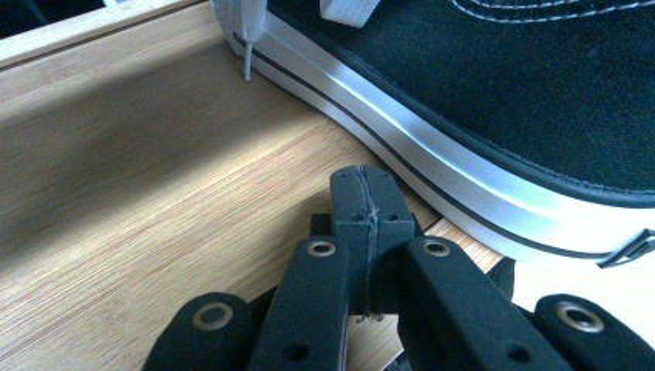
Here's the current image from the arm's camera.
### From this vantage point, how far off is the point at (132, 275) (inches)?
Maybe 4.0 inches.

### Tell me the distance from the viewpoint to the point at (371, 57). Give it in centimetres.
Roughly 10.6 centimetres from the viewpoint.

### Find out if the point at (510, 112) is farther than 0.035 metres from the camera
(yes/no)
Yes

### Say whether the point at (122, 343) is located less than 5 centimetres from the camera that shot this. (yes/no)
No

